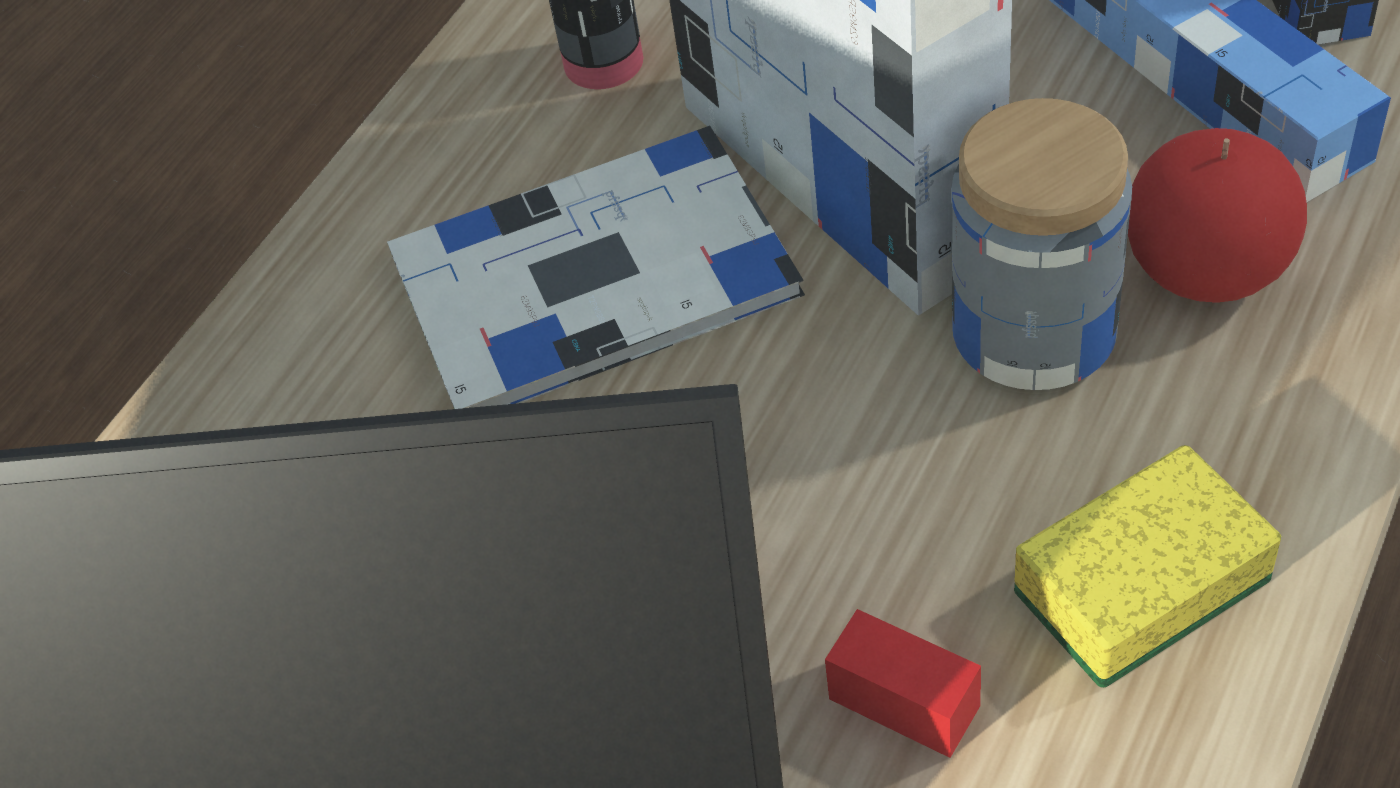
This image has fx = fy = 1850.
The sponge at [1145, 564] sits seventy-three centimetres from the camera.
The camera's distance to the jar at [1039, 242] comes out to seventy-five centimetres.
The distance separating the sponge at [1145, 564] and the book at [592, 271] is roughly thirty centimetres.
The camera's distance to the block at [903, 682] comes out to seventy-one centimetres.
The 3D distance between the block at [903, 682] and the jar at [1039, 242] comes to nineteen centimetres.
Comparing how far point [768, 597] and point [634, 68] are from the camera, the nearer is point [768, 597].
